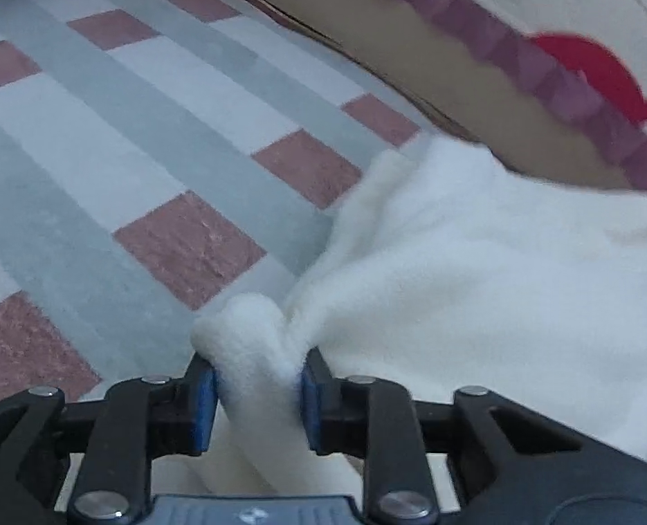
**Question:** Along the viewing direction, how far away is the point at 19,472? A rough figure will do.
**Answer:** approx. 6 cm

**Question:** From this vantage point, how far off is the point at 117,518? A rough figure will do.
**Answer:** approx. 6 cm

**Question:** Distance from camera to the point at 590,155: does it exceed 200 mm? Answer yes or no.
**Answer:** yes

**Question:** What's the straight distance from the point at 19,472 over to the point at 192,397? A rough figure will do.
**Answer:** approx. 5 cm

